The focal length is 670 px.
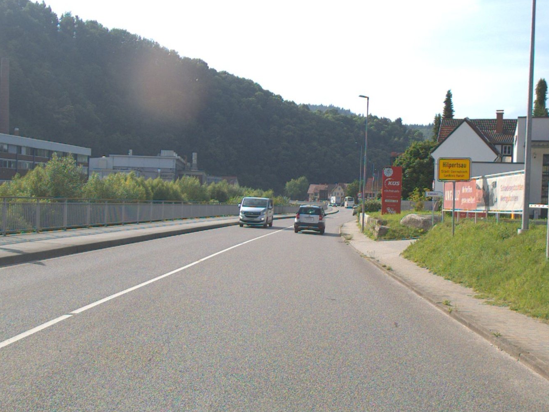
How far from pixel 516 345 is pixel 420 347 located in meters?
1.09

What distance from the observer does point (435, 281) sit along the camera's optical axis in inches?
524

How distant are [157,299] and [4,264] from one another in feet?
18.9

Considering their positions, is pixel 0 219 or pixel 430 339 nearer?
pixel 430 339

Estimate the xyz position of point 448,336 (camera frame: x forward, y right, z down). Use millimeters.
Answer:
(7824, 2046, 1465)

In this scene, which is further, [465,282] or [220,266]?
[220,266]

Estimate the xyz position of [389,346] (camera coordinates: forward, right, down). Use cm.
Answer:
(722, 125, 145)

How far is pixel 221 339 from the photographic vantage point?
7.27 metres

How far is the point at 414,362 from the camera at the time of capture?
6.41 m

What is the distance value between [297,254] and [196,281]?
8.27 m

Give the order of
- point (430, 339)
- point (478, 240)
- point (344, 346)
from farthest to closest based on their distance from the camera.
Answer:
point (478, 240)
point (430, 339)
point (344, 346)

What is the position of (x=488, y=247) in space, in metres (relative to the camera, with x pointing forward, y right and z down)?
(14.59, 4.69, 0.86)

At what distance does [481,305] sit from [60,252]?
38.1 ft

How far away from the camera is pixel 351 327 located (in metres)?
8.31

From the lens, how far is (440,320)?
9.06 metres

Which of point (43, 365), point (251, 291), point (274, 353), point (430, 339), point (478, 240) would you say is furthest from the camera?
point (478, 240)

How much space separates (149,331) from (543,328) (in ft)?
15.6

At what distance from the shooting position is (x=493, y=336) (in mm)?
7997

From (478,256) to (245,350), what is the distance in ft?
29.5

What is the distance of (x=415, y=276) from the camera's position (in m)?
14.4

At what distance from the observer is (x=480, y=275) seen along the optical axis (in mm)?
13162

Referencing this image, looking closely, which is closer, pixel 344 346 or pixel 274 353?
pixel 274 353

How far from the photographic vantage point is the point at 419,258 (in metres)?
18.7
